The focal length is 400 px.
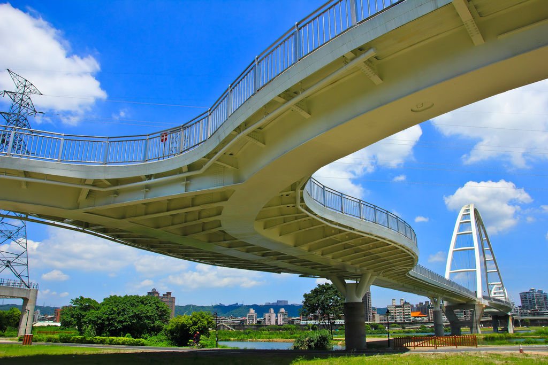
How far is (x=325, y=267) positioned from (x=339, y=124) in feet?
85.0

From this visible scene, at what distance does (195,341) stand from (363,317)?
15824mm

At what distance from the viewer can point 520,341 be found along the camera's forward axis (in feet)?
150

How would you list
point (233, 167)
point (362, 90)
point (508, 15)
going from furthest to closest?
1. point (233, 167)
2. point (362, 90)
3. point (508, 15)

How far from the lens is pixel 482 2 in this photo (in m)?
7.21

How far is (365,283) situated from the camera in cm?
3781

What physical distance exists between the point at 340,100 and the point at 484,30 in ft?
11.4

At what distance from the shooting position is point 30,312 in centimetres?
4603

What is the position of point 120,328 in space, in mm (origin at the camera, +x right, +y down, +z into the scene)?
(-17110, 16363, 44125)

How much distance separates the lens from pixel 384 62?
9.15 m

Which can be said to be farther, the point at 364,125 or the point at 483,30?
the point at 364,125

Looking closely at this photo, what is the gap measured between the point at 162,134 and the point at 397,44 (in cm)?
1008

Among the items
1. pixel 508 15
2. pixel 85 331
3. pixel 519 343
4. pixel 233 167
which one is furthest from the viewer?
pixel 85 331

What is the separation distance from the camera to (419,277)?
43250 mm

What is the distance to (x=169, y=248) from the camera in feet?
88.9

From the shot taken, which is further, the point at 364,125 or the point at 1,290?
the point at 1,290

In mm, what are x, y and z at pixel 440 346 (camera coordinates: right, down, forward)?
(15680, 15503, 37312)

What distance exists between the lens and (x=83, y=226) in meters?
20.4

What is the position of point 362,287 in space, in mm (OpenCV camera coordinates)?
(8391, 9997, 37688)

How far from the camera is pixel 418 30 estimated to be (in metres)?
8.10

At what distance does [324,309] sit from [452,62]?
2909 inches

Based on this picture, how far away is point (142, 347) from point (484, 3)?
36.8 m

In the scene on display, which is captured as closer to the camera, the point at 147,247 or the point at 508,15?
the point at 508,15
